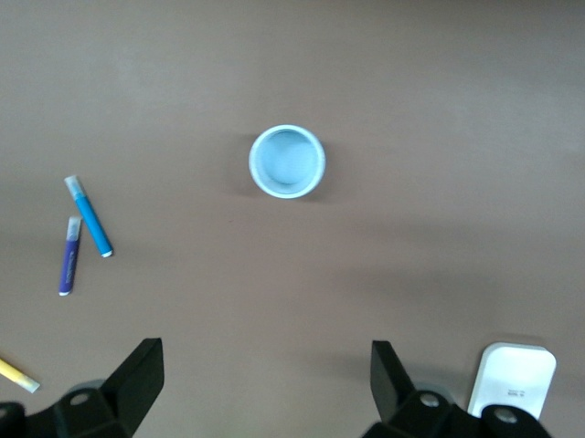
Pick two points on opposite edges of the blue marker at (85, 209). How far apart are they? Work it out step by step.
True span ≈ 13.4 cm
Edge pixels: (69, 176), (108, 255)
Span in pixels = √((108 - 69)² + (255 - 176)²) = 88 px
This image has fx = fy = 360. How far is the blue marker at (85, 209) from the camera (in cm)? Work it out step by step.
Distance from the camera = focal length × true span / span in pixels = 360 × 13.4 / 88 = 54.8 cm
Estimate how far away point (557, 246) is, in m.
0.56
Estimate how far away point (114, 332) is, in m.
0.59
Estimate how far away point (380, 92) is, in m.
0.51
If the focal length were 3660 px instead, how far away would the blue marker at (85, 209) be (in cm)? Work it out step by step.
Distance from the camera = focal length × true span / span in pixels = 3660 × 13.4 / 88 = 557.3 cm
